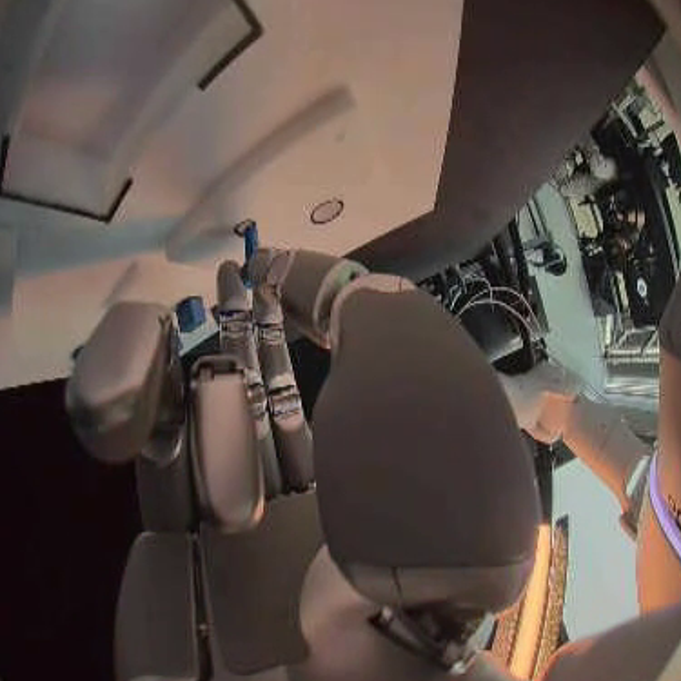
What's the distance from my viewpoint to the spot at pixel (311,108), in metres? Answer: roughly 0.079 metres
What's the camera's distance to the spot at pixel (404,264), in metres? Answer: roughly 0.393 metres
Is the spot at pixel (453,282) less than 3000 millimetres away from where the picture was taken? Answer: yes
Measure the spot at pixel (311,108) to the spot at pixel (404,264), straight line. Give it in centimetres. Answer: roughly 33.6 centimetres
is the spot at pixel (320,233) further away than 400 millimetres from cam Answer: no
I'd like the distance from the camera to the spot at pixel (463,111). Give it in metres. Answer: roughly 0.108 metres
